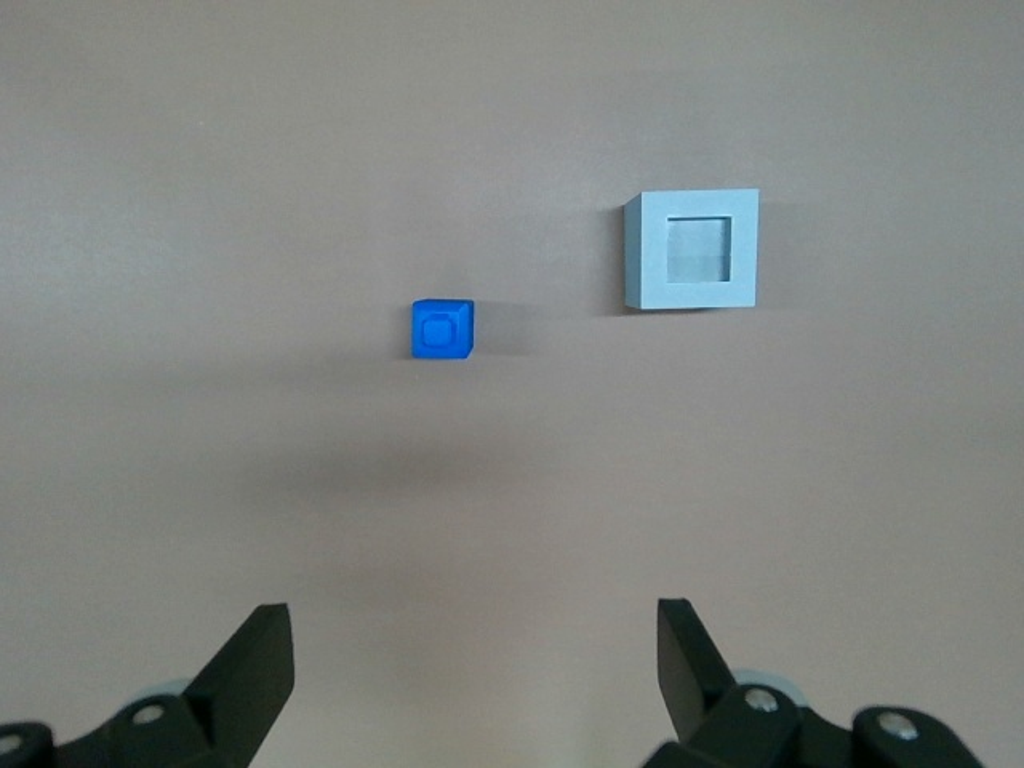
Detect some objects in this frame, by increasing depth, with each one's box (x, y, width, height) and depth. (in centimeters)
- light blue square block: [624, 189, 134, 121]; 48.5 cm
- blue cube: [411, 299, 63, 61]; 51.4 cm

